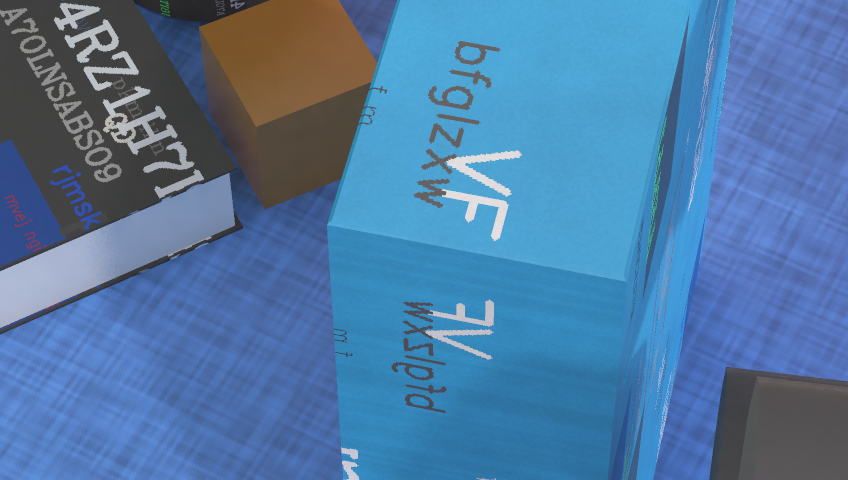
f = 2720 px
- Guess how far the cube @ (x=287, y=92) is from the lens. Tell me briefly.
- 817mm or so.
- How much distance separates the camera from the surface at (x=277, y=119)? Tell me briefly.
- Roughly 812mm.
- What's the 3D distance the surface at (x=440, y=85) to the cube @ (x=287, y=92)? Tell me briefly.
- ~304mm
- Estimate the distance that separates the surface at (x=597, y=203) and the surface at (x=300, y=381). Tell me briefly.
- About 320mm apart.
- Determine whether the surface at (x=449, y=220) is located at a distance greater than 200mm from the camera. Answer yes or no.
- Yes
